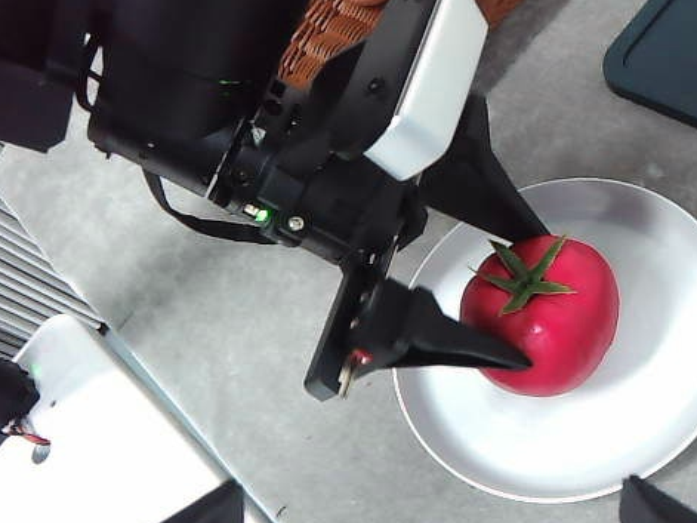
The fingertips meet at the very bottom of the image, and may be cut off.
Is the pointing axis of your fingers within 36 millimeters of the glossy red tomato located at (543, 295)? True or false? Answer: false
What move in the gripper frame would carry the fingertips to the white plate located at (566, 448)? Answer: right by 68 millimeters, then down by 104 millimeters, then forward by 194 millimeters
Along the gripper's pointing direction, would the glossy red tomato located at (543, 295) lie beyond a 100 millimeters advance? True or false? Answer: true
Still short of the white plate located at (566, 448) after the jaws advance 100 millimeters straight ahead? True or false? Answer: true
